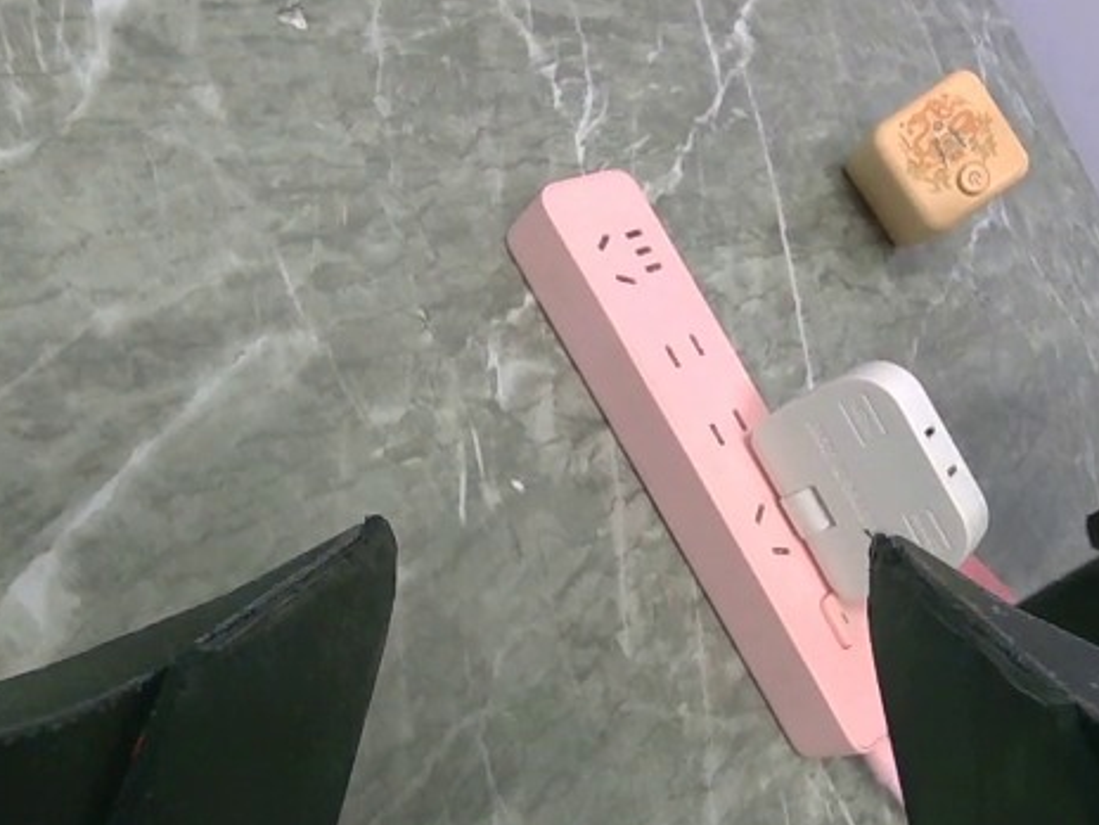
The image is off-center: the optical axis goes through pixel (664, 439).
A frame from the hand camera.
Prompt: Determine the vector, in centimeters, from the camera's origin to the white adapter, with components along x right, y down, z forward.
Response: [5.9, 0.5, 26.8]

